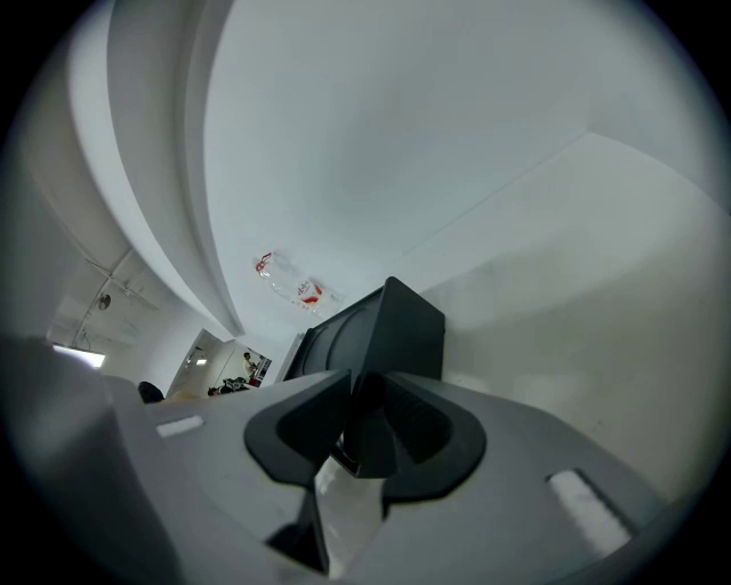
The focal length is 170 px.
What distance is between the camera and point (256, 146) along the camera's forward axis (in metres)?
0.24

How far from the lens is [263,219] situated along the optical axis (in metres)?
0.39

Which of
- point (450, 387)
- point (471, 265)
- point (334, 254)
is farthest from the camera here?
point (334, 254)

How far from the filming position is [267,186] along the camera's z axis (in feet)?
1.01

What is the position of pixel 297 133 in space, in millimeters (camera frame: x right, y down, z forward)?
(-114, -249, 210)

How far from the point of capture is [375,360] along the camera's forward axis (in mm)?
115

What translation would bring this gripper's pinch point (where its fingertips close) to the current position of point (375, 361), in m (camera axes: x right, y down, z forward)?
(0.012, -0.002, 0.009)

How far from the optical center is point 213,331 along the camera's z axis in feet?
7.52

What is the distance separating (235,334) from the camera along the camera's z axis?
220.6 centimetres

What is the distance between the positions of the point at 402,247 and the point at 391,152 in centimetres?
17.8

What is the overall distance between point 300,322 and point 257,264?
0.52 metres

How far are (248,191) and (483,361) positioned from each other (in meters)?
0.52

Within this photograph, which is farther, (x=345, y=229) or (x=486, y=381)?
(x=345, y=229)

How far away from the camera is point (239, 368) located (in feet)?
13.41

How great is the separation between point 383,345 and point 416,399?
52 mm

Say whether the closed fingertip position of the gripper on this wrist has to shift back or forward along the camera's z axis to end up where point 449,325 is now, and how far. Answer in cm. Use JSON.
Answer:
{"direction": "forward", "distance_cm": 5.9}

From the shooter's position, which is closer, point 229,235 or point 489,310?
point 489,310

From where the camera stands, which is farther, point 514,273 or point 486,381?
point 514,273

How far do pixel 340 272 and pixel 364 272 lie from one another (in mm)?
72

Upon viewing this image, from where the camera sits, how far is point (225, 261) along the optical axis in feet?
2.07

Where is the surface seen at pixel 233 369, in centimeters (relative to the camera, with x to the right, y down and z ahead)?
(-397.0, 239.2, 404.7)

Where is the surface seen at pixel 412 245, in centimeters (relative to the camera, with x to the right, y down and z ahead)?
(8.8, -8.6, 33.2)

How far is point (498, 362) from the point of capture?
0.10m

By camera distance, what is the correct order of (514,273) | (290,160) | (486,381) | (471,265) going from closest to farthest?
(486,381) < (514,273) < (471,265) < (290,160)

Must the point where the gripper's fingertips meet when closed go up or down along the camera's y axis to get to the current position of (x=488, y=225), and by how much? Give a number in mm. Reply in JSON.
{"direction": "up", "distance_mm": 134}

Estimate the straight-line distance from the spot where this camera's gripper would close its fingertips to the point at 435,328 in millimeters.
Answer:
86

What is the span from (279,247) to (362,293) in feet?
0.90
